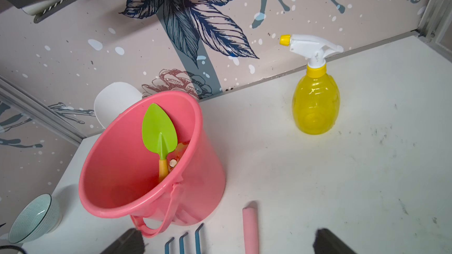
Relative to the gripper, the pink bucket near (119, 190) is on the left.
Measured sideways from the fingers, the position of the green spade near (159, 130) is 149 mm to the left.
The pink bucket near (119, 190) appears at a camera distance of 304 mm.
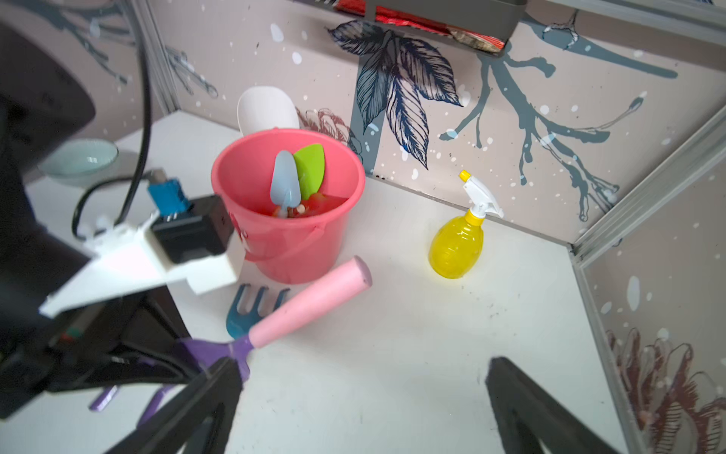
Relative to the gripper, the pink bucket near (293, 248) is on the left.
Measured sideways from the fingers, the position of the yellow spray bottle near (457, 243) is 163 mm to the right.
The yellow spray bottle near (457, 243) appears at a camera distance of 455 mm.
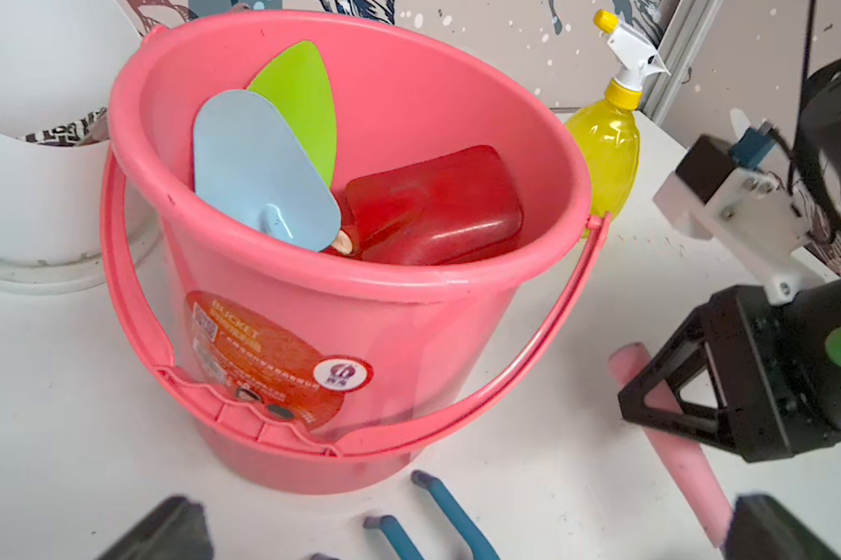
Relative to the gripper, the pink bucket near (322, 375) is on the left.
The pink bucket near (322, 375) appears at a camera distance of 222 mm.
